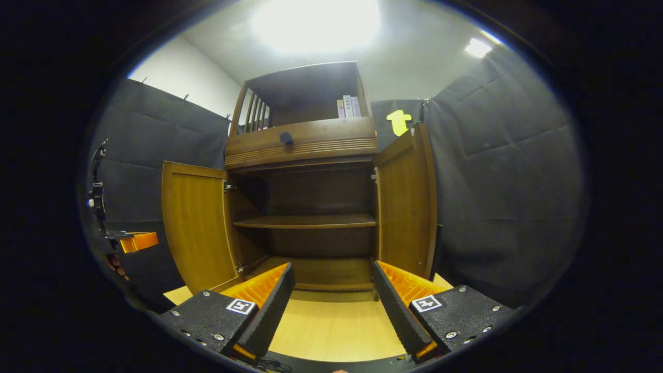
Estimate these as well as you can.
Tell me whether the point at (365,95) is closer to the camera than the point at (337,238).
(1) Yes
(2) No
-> 1
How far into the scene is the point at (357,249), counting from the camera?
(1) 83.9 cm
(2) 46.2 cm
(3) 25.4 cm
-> 1
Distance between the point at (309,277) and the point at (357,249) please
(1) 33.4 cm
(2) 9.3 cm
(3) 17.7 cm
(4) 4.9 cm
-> 1
